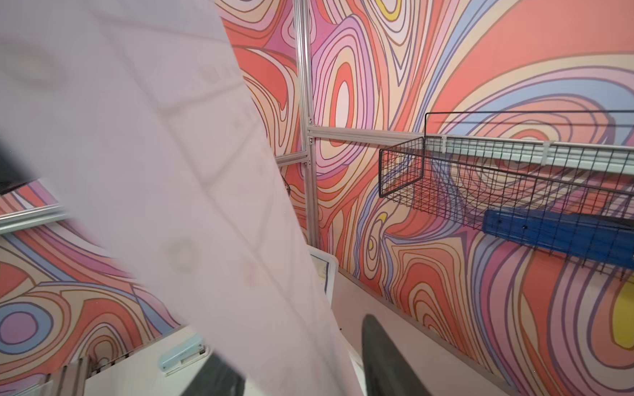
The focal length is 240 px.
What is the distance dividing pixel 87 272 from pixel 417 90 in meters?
0.891

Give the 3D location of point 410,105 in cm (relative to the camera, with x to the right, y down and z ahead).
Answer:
(22.1, -20.8, 58.3)

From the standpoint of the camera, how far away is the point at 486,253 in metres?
0.539

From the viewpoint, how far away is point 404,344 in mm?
619

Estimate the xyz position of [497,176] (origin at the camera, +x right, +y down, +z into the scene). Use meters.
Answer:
(0.348, -0.040, 0.486)

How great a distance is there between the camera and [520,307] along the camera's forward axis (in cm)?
51.2

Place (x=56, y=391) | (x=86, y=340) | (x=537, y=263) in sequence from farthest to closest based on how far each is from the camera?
(x=86, y=340)
(x=56, y=391)
(x=537, y=263)

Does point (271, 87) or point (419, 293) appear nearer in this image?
point (419, 293)

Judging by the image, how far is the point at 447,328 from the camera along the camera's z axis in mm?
644

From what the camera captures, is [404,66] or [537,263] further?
[404,66]

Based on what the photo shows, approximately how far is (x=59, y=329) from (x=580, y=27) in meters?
1.155

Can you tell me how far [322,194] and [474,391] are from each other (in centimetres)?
63.0

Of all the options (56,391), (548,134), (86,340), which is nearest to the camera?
(548,134)

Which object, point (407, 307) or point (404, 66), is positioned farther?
point (407, 307)

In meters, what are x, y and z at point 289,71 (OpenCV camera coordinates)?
(-0.094, -0.389, 0.781)

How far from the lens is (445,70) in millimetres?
508

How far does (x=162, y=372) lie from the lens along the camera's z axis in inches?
22.24

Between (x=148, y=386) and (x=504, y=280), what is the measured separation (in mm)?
801

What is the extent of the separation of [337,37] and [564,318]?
77.9 centimetres

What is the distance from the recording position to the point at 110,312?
2.057ft

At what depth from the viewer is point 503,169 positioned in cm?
47.7

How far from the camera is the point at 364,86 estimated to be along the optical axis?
0.667 metres

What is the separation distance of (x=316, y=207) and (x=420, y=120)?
1.633 ft
